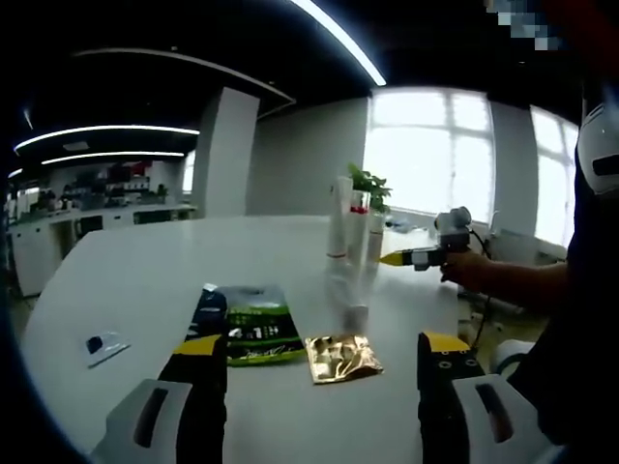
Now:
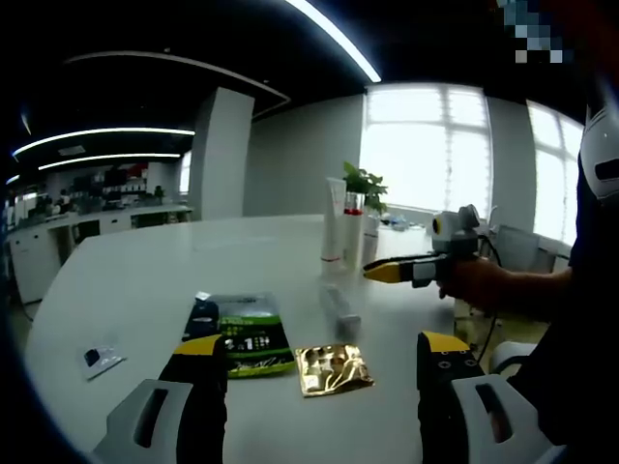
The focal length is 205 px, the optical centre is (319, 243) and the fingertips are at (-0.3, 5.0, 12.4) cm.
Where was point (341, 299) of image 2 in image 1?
[349, 290]
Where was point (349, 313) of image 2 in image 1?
[357, 303]
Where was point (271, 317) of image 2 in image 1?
[279, 308]
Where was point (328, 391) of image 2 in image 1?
[338, 378]
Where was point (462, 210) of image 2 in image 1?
[454, 211]
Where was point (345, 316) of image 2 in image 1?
[354, 305]
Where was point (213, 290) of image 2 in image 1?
[220, 282]
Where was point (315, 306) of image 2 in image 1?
[323, 298]
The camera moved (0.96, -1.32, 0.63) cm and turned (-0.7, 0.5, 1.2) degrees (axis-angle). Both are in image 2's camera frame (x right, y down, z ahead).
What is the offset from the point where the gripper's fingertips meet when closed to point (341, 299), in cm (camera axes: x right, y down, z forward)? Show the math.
In image 1: (349, 290)
Lens distortion: too large to triangulate
Depth: about 24.9 cm
Right of the camera: about 2.8 cm
Down from the camera: about 7.0 cm
Offset = (right, down, depth) - fingertips = (2.8, 7.0, 24.9) - (-0.3, 5.0, 12.4) = (3.1, 2.0, 12.5) cm
If I closed now, would that point be between the fingertips? no
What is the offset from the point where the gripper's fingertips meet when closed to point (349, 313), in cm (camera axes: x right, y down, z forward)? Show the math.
In image 1: (357, 303)
Lens distortion: too large to triangulate
Depth: about 21.6 cm
Right of the camera: about 3.4 cm
Down from the camera: about 7.7 cm
Offset = (right, down, depth) - fingertips = (3.4, 7.7, 21.6) - (-0.3, 5.0, 12.4) = (3.7, 2.7, 9.2) cm
If I closed now, would that point be between the fingertips? no
